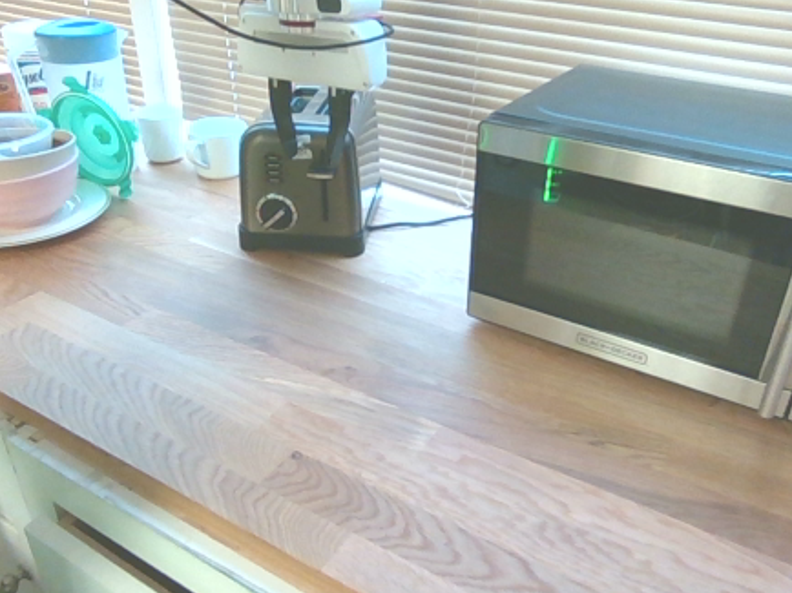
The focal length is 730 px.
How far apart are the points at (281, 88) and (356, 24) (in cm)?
15.0
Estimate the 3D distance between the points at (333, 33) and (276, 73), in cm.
10.1
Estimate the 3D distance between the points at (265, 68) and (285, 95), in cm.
3.9
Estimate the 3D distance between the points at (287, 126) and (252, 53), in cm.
9.3
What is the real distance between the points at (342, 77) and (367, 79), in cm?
3.5
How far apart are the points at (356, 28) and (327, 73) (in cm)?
7.1
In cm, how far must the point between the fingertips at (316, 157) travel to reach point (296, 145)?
3.7
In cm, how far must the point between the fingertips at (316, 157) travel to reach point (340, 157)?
4.5
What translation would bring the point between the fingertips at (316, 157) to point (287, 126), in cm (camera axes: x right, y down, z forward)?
-3.5, -3.7, -0.6
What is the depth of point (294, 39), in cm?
82.6
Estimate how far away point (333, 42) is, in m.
0.798
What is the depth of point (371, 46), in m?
0.773
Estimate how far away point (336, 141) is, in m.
0.853
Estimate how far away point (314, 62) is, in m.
0.819
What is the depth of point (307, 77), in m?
0.833
